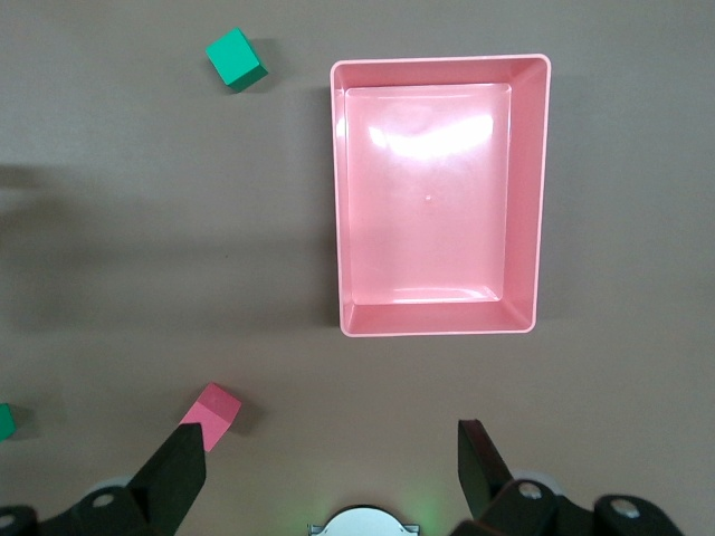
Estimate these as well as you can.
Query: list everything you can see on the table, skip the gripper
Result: pink tray, two green blocks, pink block, white rounded object
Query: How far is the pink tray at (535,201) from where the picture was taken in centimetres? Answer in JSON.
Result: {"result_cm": 51.2}
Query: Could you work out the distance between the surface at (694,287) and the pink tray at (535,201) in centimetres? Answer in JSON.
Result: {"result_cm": 31.4}
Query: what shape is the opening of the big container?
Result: It's a rectangle with slightly rounded corners.
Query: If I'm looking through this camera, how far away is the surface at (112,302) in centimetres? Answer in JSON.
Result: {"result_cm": 64.0}
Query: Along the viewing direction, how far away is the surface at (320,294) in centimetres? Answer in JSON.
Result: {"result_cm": 63.2}
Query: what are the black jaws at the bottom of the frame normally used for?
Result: They're used for grasping and picking up objects.
